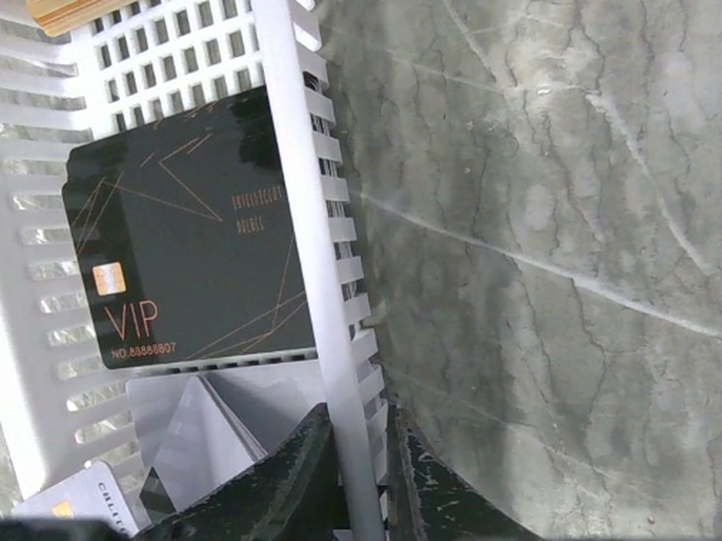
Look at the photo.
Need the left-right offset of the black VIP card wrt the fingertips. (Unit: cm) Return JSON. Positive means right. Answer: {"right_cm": -4.9}
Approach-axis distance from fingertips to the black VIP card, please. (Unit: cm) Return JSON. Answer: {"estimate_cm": 4.8}
